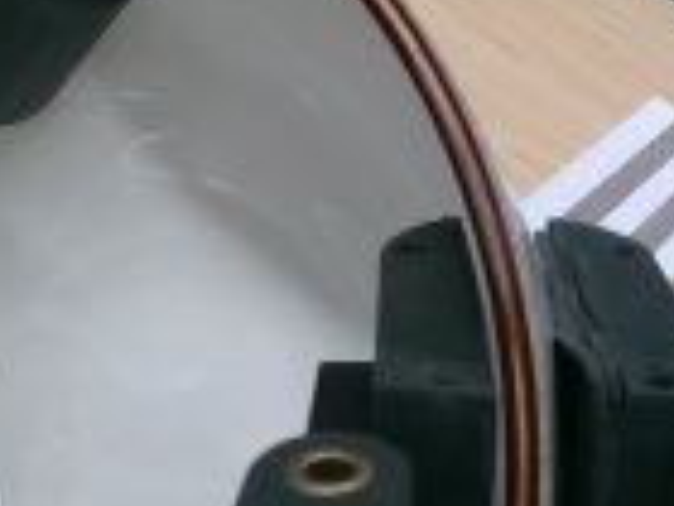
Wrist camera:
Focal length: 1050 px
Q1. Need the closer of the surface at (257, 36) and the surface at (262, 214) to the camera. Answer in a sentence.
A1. Measured from the camera, the closer of the surface at (257, 36) and the surface at (262, 214) is the surface at (257, 36).

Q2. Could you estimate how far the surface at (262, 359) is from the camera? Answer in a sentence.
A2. The depth of the surface at (262, 359) is 0.124 m.

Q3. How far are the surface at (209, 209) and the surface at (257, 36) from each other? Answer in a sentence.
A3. The surface at (209, 209) and the surface at (257, 36) sit about 0.029 m from each other.

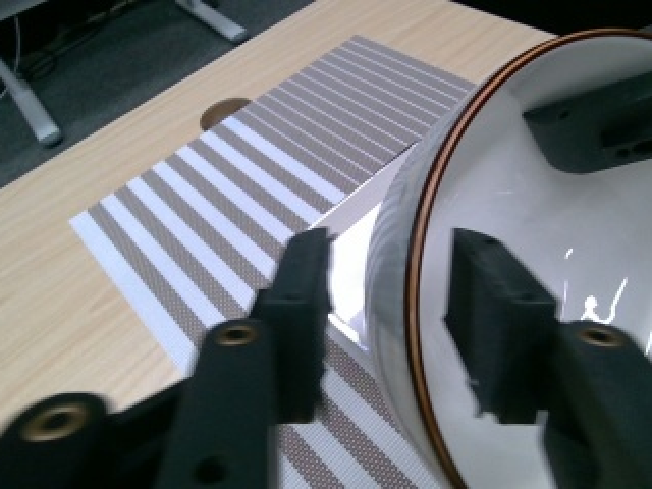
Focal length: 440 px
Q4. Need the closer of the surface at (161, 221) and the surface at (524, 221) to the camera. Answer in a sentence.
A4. Measured from the camera, the closer of the surface at (161, 221) and the surface at (524, 221) is the surface at (524, 221).

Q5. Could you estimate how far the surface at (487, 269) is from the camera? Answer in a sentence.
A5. The depth of the surface at (487, 269) is 0.079 m.

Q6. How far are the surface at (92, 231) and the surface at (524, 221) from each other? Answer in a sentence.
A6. The surface at (92, 231) and the surface at (524, 221) sit about 0.296 m from each other.

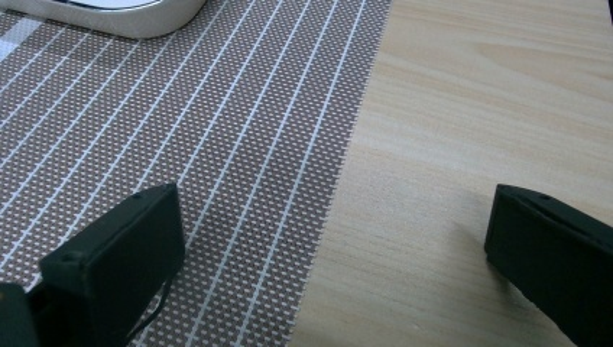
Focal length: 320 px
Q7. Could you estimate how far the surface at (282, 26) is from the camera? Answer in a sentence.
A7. The depth of the surface at (282, 26) is 0.142 m.

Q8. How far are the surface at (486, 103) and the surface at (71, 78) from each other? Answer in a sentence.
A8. The surface at (486, 103) and the surface at (71, 78) sit about 0.167 m from each other.

